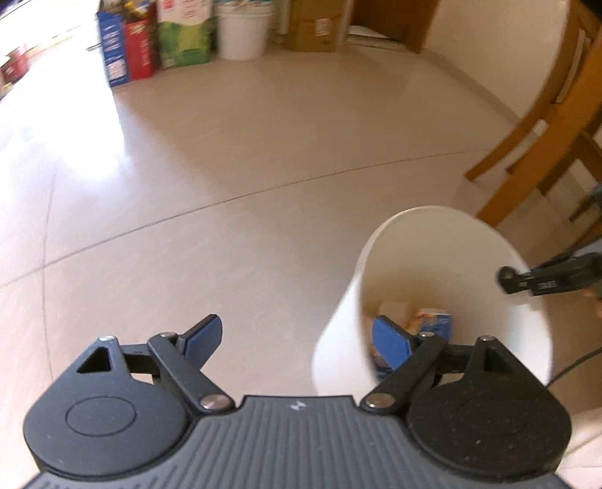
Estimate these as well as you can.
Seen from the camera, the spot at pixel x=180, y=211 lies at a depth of 22.4 inches.
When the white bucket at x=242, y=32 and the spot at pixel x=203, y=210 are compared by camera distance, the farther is the white bucket at x=242, y=32.
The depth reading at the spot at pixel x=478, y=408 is 2.1 inches.
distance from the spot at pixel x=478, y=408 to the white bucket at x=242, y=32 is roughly 54.5 inches
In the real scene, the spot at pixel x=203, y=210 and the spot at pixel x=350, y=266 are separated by 13.1 inches, point to point.
